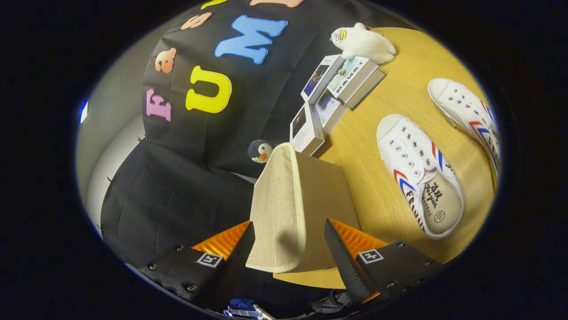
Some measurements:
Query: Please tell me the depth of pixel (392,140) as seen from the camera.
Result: Roughly 18.8 cm.
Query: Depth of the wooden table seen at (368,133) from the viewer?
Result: Maybe 30.8 cm.
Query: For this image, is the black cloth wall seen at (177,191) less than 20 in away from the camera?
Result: No
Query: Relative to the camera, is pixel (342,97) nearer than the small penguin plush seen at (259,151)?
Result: Yes
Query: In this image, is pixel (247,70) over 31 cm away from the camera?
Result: Yes
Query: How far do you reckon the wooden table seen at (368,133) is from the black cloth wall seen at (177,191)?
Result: Around 111.3 cm, point to point.
